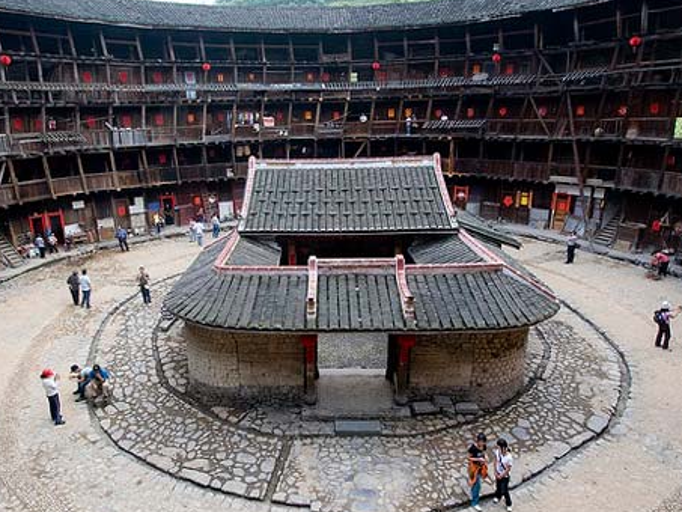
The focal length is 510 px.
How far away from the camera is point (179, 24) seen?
40790 millimetres

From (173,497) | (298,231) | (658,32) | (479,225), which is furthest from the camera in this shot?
(658,32)

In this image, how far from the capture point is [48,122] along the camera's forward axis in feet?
120

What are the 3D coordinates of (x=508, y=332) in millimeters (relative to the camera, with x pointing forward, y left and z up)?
(16515, -5220, -2398)

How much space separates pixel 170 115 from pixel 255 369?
1297 inches

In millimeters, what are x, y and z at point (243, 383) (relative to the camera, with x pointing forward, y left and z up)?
(16389, 3187, -4123)

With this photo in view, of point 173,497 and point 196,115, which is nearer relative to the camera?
point 173,497

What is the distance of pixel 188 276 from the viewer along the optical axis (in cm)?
1855

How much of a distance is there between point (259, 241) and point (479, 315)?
29.5 feet

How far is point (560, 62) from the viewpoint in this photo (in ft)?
132

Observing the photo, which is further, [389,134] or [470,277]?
[389,134]

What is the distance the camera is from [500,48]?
42.2 meters

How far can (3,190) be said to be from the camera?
31244 mm

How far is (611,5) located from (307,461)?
36.2 meters

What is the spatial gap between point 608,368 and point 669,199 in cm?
1842

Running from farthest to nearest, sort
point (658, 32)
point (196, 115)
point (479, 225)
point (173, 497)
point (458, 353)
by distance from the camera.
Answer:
1. point (196, 115)
2. point (658, 32)
3. point (479, 225)
4. point (458, 353)
5. point (173, 497)

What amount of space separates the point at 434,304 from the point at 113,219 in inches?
1264

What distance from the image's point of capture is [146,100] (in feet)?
133

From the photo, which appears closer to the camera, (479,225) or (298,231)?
(298,231)

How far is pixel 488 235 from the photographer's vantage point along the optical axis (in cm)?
2242

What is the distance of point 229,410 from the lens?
53.3 feet

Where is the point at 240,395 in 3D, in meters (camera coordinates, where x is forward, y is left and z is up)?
(16.47, 3.30, -4.54)

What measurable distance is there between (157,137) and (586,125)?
31.6m
